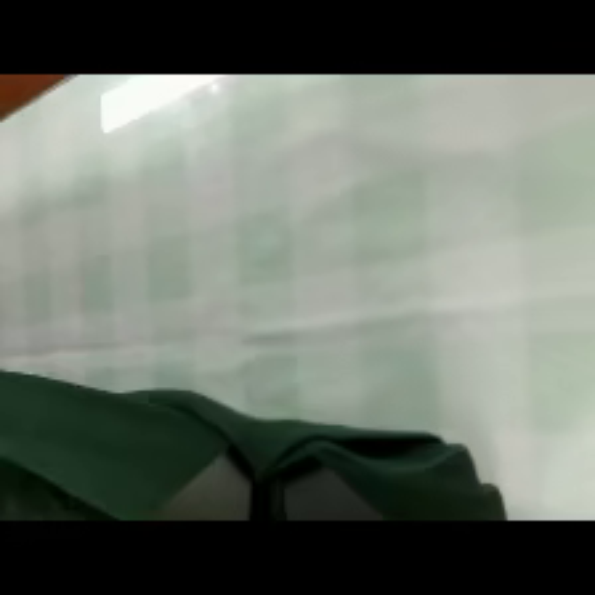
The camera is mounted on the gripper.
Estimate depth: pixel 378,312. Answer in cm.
It's 29 centimetres away.
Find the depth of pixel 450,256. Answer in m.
That's 0.27 metres.
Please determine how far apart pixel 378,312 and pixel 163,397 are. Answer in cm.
~16 centimetres
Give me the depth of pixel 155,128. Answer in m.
0.39 metres, roughly.
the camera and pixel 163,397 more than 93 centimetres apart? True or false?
False.
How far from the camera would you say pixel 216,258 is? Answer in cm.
I'd estimate 36 centimetres.
